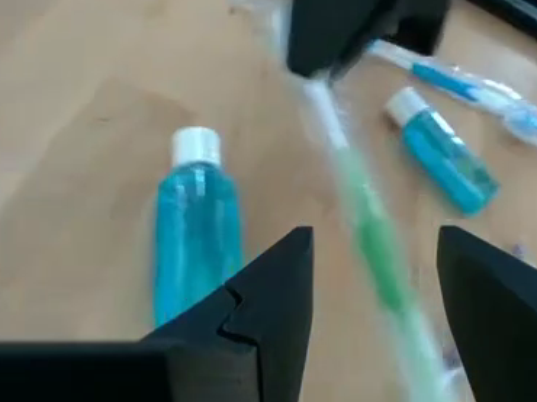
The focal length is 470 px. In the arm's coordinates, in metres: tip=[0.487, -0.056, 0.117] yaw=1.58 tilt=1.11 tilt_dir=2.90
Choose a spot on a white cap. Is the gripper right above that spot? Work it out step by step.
White cap: at (196, 140)
Spot straight below the gripper: (232, 372)
Error right in the image ~ -0.037 m
Error up in the image ~ 0.093 m
Image right, in the arm's axes = (cos(yaw), sin(yaw)) = (cos(1.58), sin(1.58)) = (-0.009, 1.000)
Image up, in the arm's axes = (-sin(yaw), cos(yaw)) = (-1.000, -0.009)
Move = error right * image right + error up * image up = -0.037 * (-0.009, 1.000) + 0.093 * (-1.000, -0.009) = (-0.093, -0.038) m
Goal = tip + move = (0.487, -0.056) + (-0.093, -0.038) = (0.394, -0.094) m
Distance to move = sqrt((-0.093)**2 + (-0.038)**2) = 0.100 m
Lined up (within 0.02 m)? 0.100 >= 0.02, so no
